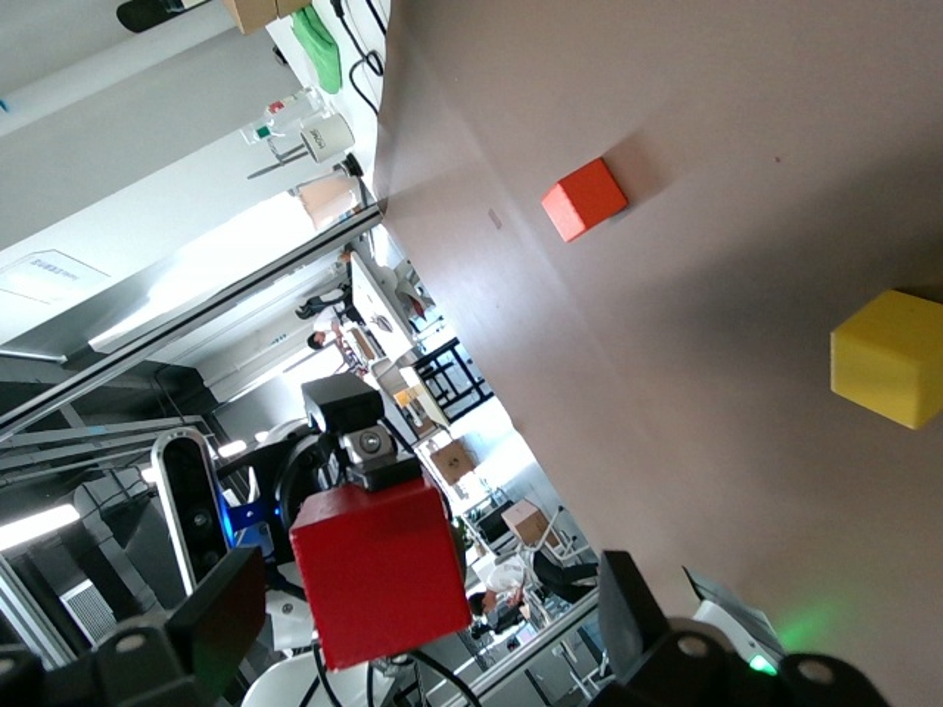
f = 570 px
Grasp planning: width of the red block located at (x=380, y=567)? Round it. -> 3 inches
